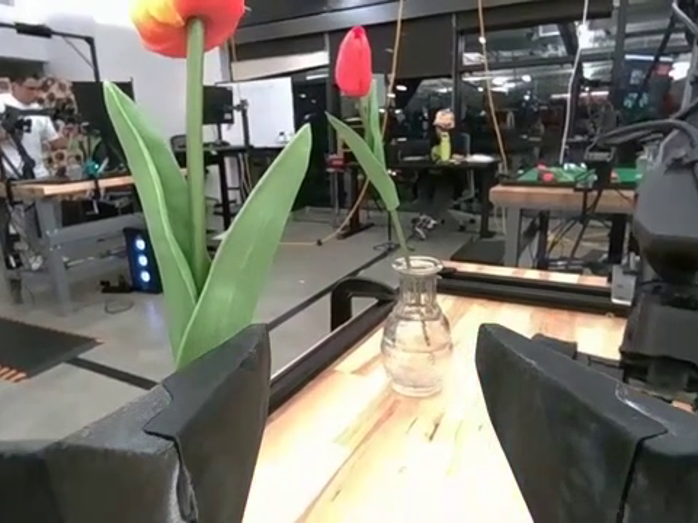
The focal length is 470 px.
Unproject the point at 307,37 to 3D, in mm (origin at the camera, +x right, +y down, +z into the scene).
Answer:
(-481, -2561, 5353)

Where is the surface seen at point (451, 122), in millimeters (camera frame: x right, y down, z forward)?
(954, -1302, 4464)

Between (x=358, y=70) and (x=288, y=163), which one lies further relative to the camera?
(x=358, y=70)

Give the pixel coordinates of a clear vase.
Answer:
[415, 333]

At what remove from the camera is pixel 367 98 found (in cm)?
38.1

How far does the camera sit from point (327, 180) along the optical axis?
5620 millimetres

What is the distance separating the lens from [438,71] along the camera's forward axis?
4941 mm

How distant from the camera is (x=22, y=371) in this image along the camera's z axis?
2283 mm

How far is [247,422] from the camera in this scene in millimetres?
86

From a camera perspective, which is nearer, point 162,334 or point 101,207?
point 162,334

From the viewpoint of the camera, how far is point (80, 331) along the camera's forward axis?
273.7 cm

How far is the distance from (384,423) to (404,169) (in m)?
4.217

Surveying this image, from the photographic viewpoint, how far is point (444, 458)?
1.265 ft

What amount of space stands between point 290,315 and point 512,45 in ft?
11.921

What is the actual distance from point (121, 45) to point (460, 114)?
3400 millimetres

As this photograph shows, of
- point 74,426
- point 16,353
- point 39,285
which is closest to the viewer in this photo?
point 74,426

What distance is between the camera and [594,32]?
4451 millimetres

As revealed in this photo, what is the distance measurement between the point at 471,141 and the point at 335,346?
449.8 centimetres
